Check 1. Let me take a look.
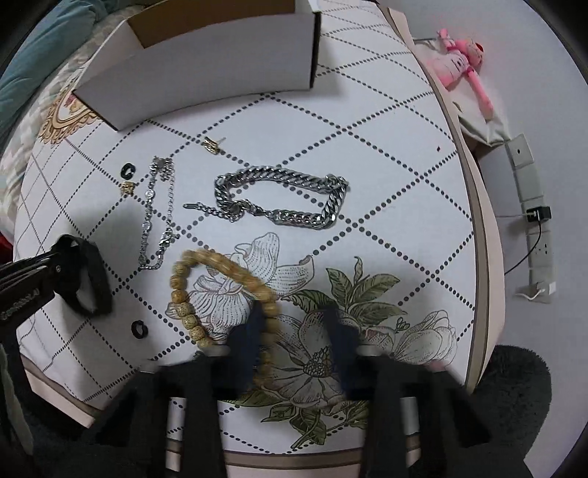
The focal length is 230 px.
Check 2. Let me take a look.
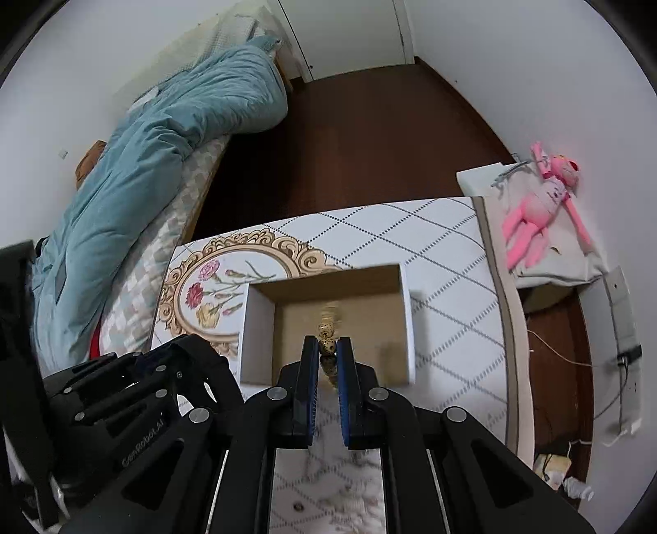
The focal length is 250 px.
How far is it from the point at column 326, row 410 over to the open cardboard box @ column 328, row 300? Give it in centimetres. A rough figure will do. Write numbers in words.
Fourteen centimetres

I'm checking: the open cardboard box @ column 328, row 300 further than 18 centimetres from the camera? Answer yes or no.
Yes

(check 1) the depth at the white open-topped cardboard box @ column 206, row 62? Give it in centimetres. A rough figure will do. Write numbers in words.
Ten centimetres

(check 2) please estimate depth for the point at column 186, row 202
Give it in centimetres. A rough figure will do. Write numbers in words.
Fifty-six centimetres

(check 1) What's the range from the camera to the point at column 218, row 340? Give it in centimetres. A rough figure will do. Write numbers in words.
Thirteen centimetres

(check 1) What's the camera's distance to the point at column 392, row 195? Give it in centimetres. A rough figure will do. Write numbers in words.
Thirteen centimetres

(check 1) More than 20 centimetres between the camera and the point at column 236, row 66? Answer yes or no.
No

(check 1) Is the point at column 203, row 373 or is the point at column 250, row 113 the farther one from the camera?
The point at column 250, row 113

